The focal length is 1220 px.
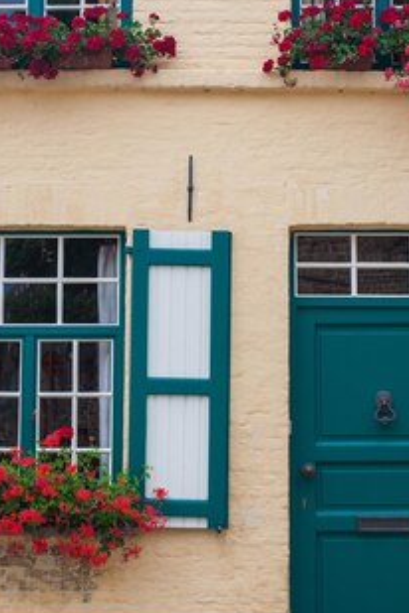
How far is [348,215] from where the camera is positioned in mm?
7866

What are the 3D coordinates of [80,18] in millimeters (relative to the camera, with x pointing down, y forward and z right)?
(-1865, 7796, -803)

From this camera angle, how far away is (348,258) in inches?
317

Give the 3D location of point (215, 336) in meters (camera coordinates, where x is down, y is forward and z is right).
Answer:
(0.19, 7.81, 0.07)

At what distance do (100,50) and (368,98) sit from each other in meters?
1.77

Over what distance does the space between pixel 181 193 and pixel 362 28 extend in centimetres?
157

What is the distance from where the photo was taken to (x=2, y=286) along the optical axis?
315 inches

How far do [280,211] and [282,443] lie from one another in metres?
1.49

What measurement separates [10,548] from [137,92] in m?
3.04

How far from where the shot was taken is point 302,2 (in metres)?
8.12

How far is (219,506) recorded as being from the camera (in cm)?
773

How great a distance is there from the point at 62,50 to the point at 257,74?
1269mm

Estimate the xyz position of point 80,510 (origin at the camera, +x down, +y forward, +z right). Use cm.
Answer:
(125, 746, -76)

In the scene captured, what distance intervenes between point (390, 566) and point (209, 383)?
65.7 inches

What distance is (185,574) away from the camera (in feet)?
25.5

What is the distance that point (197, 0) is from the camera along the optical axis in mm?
7943

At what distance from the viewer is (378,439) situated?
801 centimetres

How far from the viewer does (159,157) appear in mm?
7880
